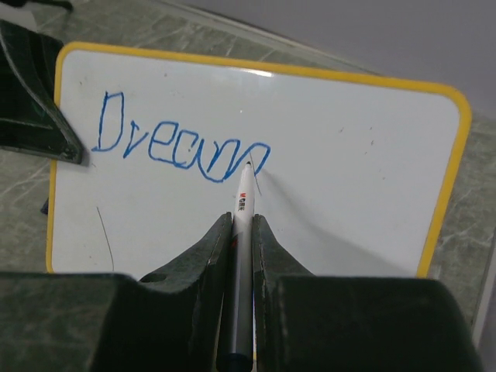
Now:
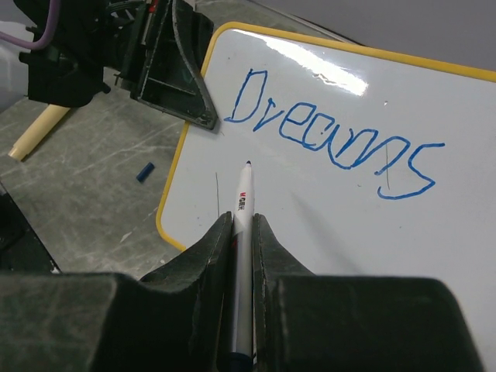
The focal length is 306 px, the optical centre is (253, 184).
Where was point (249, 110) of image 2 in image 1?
[114, 136]
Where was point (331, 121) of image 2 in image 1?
[195, 136]
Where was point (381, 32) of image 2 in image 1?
[267, 10]
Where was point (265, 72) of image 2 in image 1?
[121, 94]
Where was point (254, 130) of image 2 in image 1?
[124, 157]
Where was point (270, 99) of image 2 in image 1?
[132, 122]
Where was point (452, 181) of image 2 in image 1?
[312, 178]
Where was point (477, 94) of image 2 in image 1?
[318, 93]
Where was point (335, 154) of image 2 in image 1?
[206, 169]
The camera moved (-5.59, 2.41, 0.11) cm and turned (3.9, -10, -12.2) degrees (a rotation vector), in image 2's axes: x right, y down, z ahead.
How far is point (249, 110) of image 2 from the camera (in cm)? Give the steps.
Same point in image 1: (114, 136)
Lens distortion: small
Without the rotation = (114, 136) rotated by (-3.9, 10, 12.2) degrees = (185, 138)
Disparity in x = 185 − 249 = -64 px
Pixels from centre = 185 − 253 = -68 px
Depth = (focal length × move right − pixels from centre × move ahead) ÷ disparity = (306 × (-5.59) − (-68) × 0.11) ÷ (-64) = (-1710.54 − (-7.48)) ÷ (-64) = -1703.06 ÷ (-64) = 26.6 cm
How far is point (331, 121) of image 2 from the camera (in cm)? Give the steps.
Same point in image 1: (195, 136)
Lens distortion: small
Without the rotation = (195, 136) rotated by (-3.9, 10, 12.2) degrees = (258, 152)
Disparity in x = 258 − 331 = -73 px
Pixels from centre = 258 − 253 = 5 px
Depth = (focal length × move right − pixels from centre × move ahead) ÷ disparity = (306 × (-5.59) − 5 × 0.11) ÷ (-73) = (-1710.54 − 0.55) ÷ (-73) = -1711.09 ÷ (-73) = 23.4 cm
